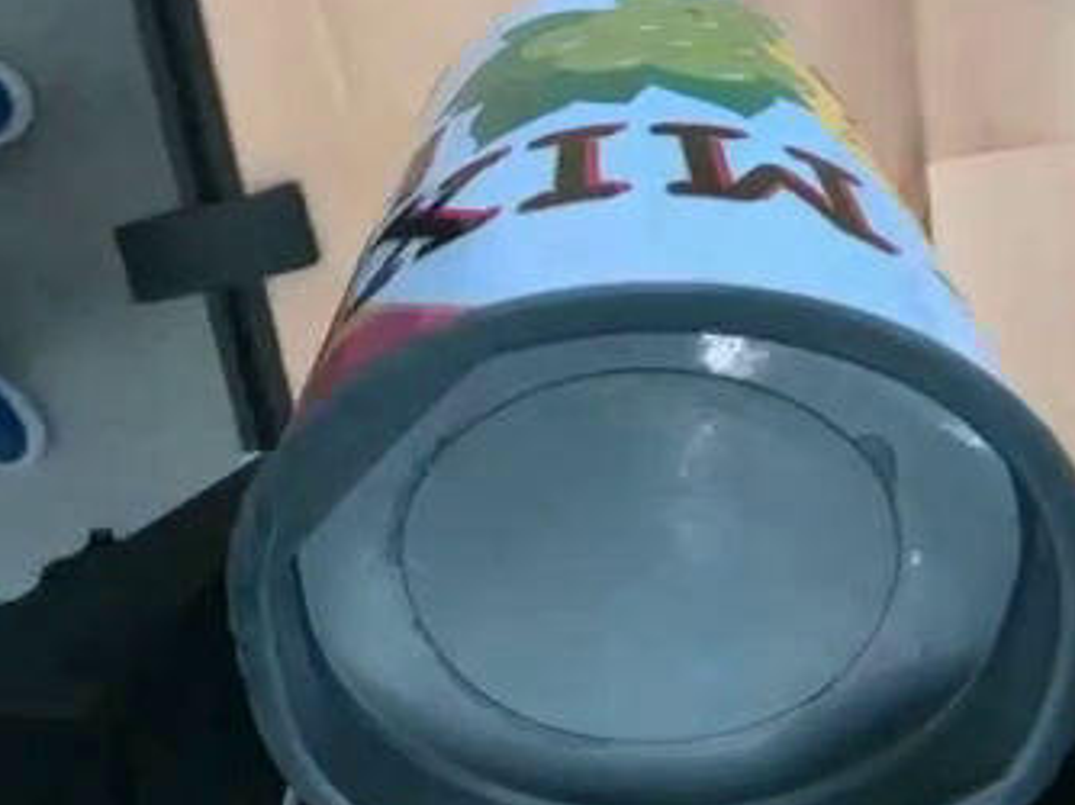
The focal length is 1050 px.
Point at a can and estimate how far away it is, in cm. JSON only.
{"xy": [671, 555], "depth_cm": 8.1}
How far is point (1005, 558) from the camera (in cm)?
7.8
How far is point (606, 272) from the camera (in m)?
0.07
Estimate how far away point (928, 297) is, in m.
0.07
